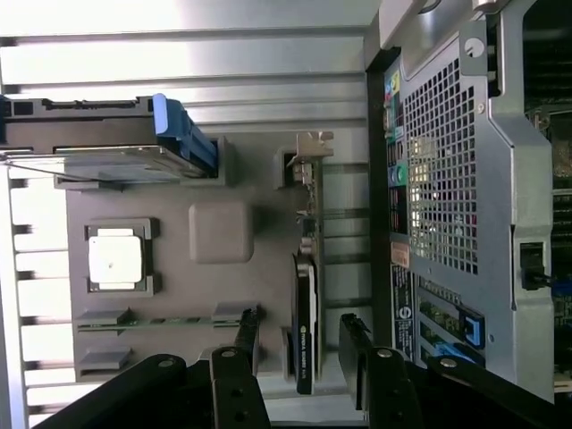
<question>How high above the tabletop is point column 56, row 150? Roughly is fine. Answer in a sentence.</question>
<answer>Its height is 0.16 m.</answer>
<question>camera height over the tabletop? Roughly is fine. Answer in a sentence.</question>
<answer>The camera is at 0.31 m.</answer>
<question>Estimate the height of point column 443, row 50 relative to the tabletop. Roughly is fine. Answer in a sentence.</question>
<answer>Its height is 0.12 m.</answer>
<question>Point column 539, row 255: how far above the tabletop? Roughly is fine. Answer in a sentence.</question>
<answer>It's 0.17 m up.</answer>
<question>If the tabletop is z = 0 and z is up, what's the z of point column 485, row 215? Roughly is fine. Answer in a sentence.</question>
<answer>It's 0.15 m up.</answer>
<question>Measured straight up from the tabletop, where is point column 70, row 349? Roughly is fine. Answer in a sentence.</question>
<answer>Its height is 0.00 m.</answer>
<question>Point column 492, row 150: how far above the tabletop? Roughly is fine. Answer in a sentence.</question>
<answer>It's 0.16 m up.</answer>
